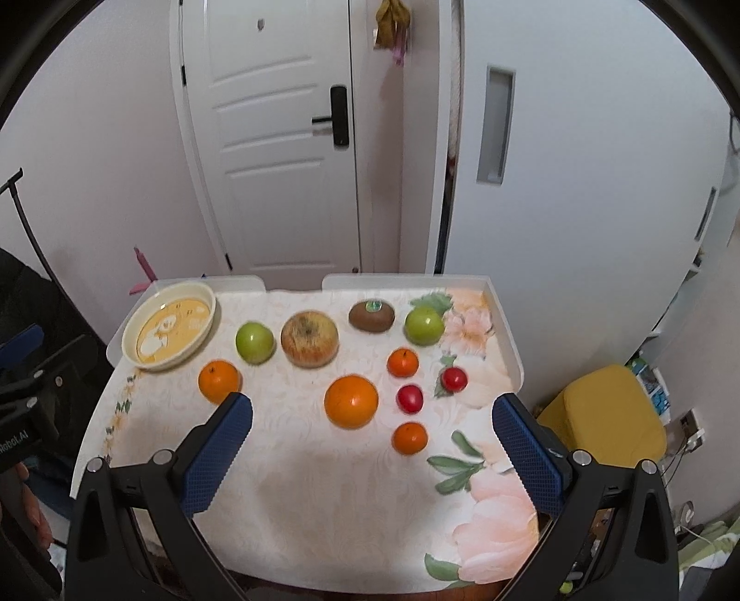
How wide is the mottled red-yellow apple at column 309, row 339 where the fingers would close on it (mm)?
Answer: Just about 71 mm.
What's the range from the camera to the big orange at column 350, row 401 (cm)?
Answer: About 27.6 cm from the camera.
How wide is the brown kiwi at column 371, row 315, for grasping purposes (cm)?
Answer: The brown kiwi at column 371, row 315: about 6.5 cm.
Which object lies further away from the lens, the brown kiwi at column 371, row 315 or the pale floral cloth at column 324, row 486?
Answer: The brown kiwi is deeper.
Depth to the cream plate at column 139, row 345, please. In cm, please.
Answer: About 37.6 cm from the camera.
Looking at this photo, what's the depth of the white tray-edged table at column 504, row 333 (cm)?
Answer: 35.5 cm or so.
